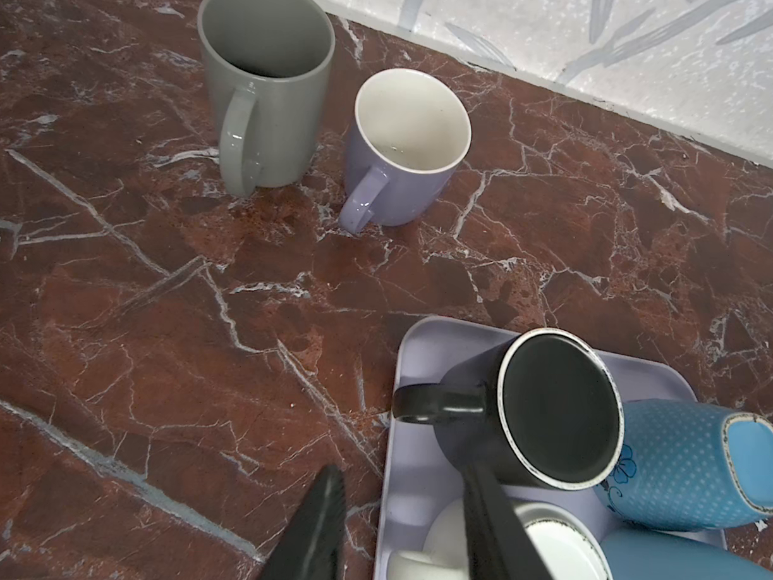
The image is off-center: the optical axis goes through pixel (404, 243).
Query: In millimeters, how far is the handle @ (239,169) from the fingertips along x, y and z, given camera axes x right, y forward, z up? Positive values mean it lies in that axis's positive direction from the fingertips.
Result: [-99, 163, 94]
